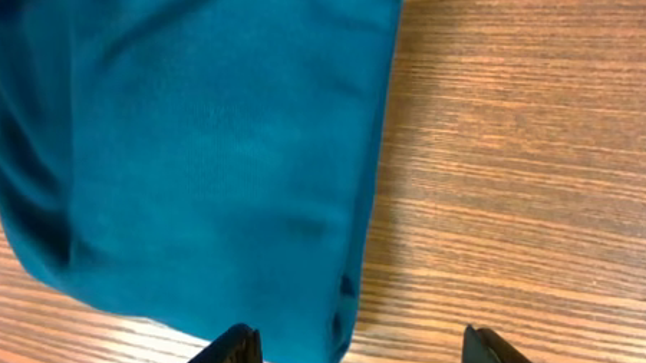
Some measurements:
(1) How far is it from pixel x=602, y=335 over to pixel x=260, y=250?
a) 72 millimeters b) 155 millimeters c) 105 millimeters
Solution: b
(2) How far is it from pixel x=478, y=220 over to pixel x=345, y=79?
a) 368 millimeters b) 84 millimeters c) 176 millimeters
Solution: b
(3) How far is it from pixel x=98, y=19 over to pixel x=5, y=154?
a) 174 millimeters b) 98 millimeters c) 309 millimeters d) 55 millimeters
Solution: b
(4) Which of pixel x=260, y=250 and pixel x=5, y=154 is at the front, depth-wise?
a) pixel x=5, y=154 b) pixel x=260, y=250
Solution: b
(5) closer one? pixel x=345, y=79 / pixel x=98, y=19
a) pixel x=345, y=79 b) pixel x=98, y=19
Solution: a
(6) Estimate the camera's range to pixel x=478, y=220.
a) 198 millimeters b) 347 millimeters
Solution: a
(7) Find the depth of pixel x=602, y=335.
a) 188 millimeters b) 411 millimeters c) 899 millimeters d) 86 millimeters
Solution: a
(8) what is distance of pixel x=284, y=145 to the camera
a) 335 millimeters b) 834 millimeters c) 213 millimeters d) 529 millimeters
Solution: c
